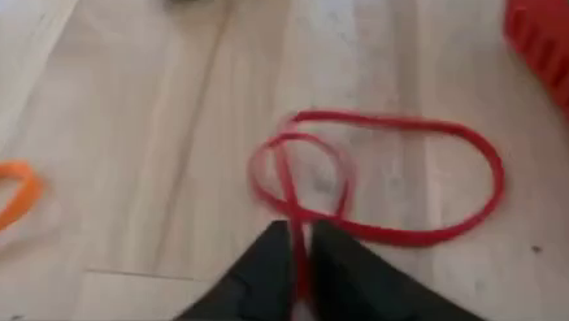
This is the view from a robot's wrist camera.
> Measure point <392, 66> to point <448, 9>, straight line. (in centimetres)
3.2 centimetres
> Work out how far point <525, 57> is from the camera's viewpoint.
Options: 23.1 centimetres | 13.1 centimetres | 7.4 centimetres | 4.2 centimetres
13.1 centimetres
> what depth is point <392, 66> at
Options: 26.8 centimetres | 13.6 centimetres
13.6 centimetres
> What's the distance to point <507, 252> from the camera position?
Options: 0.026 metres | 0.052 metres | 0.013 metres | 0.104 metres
0.104 metres
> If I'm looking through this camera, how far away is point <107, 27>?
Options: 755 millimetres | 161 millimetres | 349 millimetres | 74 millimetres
161 millimetres
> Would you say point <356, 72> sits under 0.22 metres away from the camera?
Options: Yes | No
Yes
